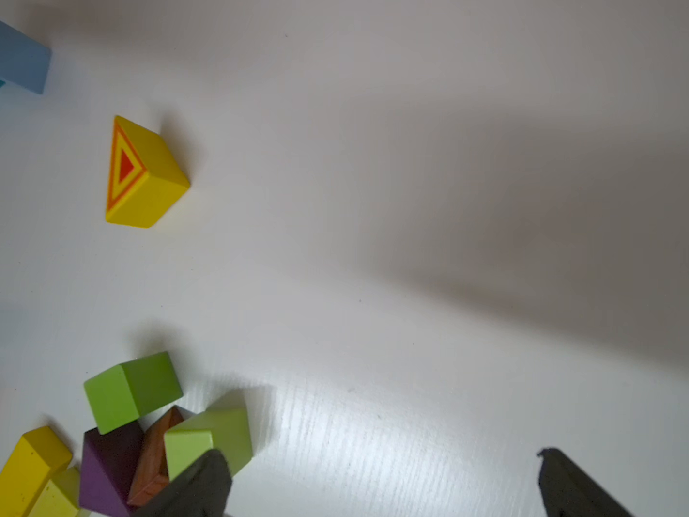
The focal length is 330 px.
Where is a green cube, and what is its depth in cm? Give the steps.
Pixel: (139, 386)
Endpoints: (120, 364), (143, 415)
Size in pixels = √((143 - 120)² + (415 - 364)²) = 56 px
Physical size ≈ 2.9 cm
Distance = focal length · physical size / size in pixels = 330 · 2.9 / 56 = 17.1 cm
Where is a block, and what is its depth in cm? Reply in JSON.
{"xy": [42, 457], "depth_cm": 21.2}
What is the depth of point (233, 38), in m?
0.195
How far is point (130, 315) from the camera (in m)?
0.210
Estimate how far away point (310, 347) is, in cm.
18.8
